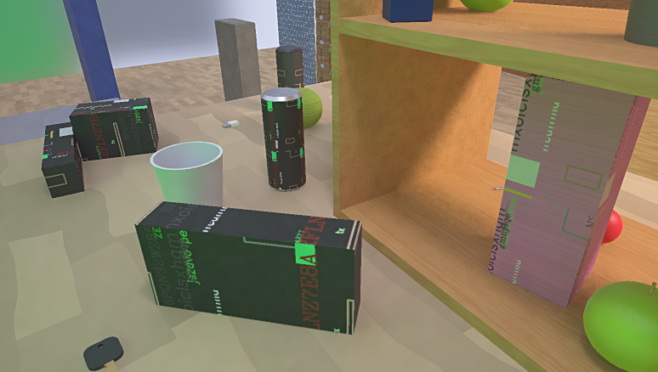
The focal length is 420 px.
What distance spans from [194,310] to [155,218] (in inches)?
3.67

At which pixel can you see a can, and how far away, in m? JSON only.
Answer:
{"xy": [284, 138], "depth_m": 0.540}

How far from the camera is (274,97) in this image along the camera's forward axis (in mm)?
520

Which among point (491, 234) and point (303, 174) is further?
point (303, 174)

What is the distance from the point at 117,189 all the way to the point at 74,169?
0.196 ft

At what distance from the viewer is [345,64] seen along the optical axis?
432 mm

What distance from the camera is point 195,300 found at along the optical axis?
37.8cm

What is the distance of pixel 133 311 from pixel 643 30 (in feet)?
1.463

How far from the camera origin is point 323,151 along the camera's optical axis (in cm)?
70.3

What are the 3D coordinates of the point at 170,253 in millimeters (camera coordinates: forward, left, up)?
(357, 134, -57)

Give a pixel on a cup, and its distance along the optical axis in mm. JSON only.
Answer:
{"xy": [190, 179], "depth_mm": 445}

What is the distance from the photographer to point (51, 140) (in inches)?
25.29

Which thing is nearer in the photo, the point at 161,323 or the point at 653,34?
the point at 653,34

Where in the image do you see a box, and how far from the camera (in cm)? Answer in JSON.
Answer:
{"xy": [563, 183], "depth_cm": 32.5}

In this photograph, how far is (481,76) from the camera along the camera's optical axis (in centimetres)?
55.5

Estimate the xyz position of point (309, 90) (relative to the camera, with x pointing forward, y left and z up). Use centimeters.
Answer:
(77.2, 3.7, 17.6)

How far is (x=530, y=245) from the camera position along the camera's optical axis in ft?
1.190

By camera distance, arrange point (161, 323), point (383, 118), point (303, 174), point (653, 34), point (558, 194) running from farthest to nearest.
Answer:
point (303, 174), point (383, 118), point (161, 323), point (558, 194), point (653, 34)

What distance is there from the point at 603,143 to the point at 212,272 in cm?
31.6

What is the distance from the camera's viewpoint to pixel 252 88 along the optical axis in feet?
5.868
